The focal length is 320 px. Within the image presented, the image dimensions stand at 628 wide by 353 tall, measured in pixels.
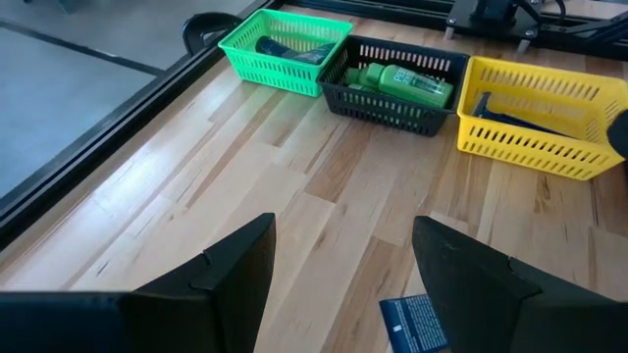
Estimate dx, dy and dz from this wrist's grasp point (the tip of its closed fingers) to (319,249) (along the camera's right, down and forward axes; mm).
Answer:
(-7, 45, 181)

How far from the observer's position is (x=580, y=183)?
0.318 meters

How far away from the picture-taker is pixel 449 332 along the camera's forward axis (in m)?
0.083

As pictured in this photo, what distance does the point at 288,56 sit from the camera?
0.446m

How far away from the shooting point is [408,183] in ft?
1.083

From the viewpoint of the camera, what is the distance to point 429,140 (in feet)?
1.201

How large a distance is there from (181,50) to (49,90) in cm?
82.9

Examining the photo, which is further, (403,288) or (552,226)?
(552,226)

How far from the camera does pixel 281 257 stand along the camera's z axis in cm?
28.8

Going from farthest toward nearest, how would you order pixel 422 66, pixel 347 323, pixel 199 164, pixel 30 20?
pixel 30 20 > pixel 422 66 > pixel 199 164 > pixel 347 323

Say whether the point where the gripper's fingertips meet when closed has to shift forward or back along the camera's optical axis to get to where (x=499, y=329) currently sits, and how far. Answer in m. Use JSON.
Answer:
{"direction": "back", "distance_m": 0.045}

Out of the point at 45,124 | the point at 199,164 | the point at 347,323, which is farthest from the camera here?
the point at 45,124

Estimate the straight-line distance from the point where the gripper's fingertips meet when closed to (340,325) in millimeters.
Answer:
170

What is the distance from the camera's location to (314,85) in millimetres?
405

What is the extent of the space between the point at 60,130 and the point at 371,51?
1.949 meters

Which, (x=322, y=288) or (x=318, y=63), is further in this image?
(x=318, y=63)

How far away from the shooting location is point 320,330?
248 mm

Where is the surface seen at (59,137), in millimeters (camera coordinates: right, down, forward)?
(-1364, -221, 1673)

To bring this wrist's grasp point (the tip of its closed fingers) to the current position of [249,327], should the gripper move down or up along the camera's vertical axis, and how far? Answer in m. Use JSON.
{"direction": "down", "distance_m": 0.018}

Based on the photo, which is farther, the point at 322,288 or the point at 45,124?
the point at 45,124

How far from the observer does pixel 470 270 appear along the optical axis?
2.87 inches

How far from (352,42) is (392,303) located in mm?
326

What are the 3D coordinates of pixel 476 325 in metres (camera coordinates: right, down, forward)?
(0.037, 0.033, 0.072)

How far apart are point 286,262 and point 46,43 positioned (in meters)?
3.024

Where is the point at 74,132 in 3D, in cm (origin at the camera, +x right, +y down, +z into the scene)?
(-130.3, -25.0, 169.6)

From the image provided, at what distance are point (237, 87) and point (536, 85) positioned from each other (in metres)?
0.372

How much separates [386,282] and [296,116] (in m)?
0.232
